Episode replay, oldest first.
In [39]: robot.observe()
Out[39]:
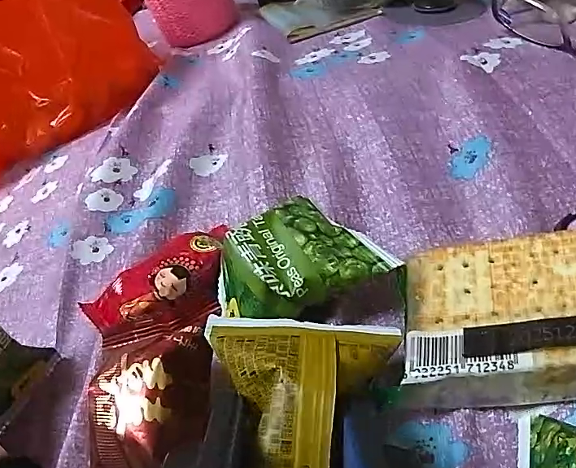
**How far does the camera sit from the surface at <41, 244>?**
Roughly 25.6cm from the viewpoint.

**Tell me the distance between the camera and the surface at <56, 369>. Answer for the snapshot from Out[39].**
18.3cm or so.

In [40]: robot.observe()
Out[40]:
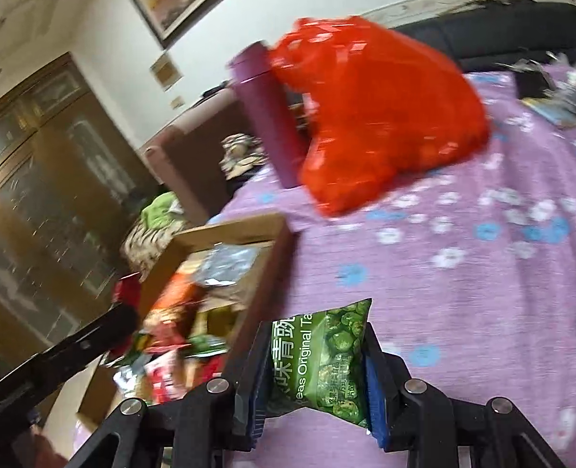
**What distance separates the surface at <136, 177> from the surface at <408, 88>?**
That's roughly 340.9cm.

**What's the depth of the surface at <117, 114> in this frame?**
The camera is 277.1cm from the surface at <117, 114>.

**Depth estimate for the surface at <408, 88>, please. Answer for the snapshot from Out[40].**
About 27.4cm.

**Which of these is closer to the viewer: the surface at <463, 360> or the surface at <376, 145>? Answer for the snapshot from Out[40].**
The surface at <463, 360> is closer to the camera.

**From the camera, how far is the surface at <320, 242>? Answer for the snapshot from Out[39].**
Close to 16.1cm.

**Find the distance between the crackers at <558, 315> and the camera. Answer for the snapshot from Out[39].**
Around 11.7cm.

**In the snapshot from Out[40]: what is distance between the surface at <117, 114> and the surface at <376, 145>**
My estimate is 348.7cm.

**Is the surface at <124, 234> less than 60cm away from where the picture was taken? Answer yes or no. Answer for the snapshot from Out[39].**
Yes.

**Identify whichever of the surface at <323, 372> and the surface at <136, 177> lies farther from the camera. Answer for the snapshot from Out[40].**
It's the surface at <136, 177>.

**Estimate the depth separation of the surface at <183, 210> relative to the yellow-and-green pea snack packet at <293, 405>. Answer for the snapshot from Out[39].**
By about 12.2cm.

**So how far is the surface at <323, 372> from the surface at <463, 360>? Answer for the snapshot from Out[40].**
About 12.3cm.

